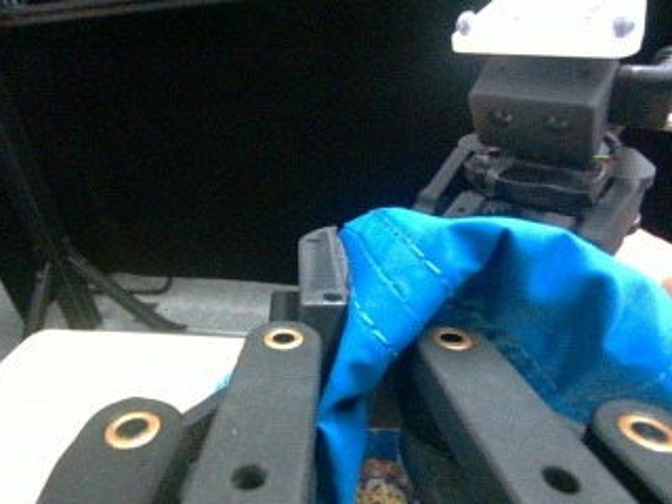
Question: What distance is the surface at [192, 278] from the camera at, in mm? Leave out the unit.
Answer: 1676

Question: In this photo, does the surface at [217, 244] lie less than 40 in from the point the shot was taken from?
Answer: No

